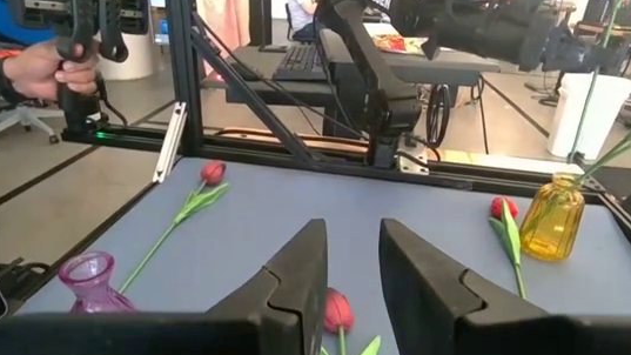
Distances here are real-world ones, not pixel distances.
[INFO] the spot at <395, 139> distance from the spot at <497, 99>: 4.552 meters
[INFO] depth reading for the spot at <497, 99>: 4.617 meters
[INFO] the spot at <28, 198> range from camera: 2.166 meters
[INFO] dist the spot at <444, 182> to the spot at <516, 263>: 0.221 meters
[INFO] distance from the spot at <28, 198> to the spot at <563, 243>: 2.582 meters
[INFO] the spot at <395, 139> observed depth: 0.673 meters
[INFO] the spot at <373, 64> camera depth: 0.673 meters
